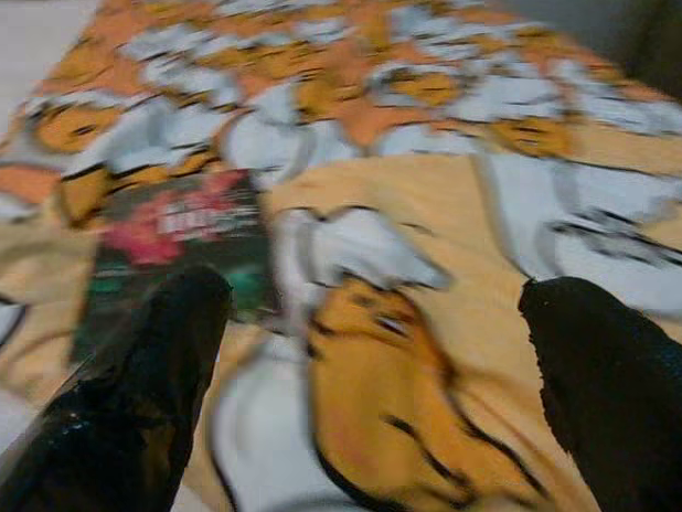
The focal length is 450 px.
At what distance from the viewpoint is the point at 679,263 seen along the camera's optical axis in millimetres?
367

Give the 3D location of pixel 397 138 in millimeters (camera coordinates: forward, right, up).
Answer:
(522, 63, 133)

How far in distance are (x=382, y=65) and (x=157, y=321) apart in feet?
2.327

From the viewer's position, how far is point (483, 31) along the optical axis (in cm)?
85.4

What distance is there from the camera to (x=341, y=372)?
0.253 m

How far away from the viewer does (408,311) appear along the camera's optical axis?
0.290 meters

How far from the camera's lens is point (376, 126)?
1.800ft

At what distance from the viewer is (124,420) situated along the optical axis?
0.060 m

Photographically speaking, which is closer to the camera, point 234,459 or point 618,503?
point 618,503

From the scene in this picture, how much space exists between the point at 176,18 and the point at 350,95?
477mm

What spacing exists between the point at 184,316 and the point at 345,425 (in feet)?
0.587

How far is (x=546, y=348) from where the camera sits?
9.4 cm

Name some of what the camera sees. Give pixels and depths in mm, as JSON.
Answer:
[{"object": "book", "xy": [171, 251], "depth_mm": 356}]

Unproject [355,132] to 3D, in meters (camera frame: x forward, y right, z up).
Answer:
(0.534, 0.016, 0.143)

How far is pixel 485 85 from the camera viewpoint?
0.657 m

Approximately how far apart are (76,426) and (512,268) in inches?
13.46

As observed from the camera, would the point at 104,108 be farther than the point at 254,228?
Yes
